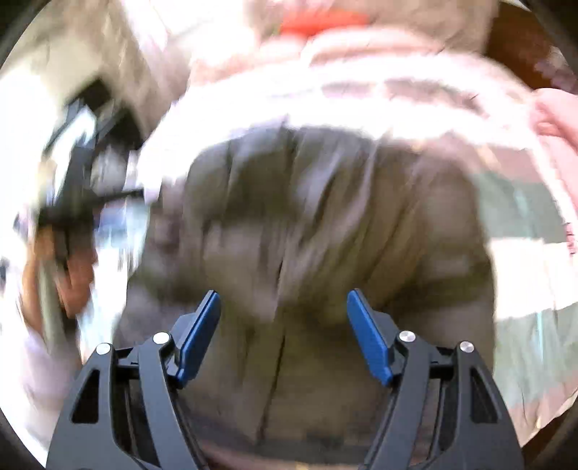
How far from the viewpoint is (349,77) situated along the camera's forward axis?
2.309ft

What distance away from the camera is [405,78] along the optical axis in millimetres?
614

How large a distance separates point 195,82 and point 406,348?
1417 millimetres

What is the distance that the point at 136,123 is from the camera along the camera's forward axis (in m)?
1.275

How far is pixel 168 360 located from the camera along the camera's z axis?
6.6cm

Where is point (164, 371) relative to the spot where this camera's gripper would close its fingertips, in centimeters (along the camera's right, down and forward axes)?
(-4.3, 1.0, -7.2)

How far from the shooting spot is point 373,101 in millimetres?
564

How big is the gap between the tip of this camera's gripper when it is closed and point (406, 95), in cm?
77.2

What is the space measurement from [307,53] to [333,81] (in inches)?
15.14

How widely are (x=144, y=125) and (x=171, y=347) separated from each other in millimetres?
1781

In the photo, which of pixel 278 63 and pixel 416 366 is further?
pixel 278 63

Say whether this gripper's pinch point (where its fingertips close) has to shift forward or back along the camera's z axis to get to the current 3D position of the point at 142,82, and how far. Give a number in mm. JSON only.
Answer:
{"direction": "forward", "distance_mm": 904}

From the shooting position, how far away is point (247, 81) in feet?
3.021

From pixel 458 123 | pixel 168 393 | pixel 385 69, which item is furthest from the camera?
pixel 385 69

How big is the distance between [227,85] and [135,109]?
80.2cm

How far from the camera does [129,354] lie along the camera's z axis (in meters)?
0.064

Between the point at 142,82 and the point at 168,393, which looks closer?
the point at 168,393

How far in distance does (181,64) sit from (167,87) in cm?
20.1

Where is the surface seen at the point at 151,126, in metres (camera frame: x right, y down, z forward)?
(-1.012, -0.830, 1.296)

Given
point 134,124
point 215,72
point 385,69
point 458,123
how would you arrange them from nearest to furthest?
point 458,123 → point 385,69 → point 215,72 → point 134,124

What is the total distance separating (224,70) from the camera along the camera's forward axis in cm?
89.7

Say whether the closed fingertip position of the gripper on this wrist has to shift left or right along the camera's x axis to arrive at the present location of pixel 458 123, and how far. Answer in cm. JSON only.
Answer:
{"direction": "right", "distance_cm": 49.5}

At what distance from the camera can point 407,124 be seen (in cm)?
47.5

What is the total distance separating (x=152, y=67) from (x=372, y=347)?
1805 millimetres

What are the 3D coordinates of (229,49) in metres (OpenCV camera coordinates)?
(-0.303, -0.998, 0.840)

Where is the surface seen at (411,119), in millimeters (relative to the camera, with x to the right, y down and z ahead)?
(348, -327, 481)

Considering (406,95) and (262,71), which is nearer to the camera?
(406,95)
